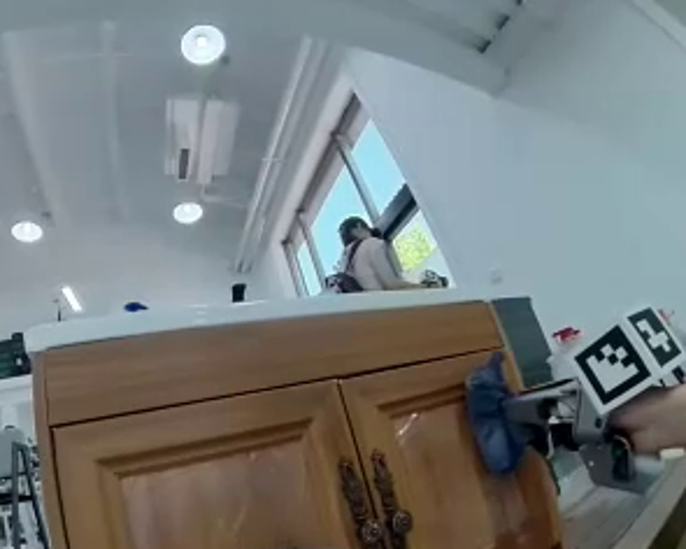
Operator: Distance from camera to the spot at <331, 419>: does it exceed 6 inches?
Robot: Yes.
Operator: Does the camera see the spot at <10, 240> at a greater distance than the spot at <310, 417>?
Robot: Yes.
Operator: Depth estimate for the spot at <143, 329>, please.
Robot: 11.2 inches.
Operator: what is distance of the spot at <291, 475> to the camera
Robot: 10.8 inches.
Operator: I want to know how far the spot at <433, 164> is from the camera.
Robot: 132.1 inches.
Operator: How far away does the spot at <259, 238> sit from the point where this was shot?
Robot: 270.7 inches.
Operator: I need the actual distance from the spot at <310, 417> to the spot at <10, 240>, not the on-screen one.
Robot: 327.4 inches.
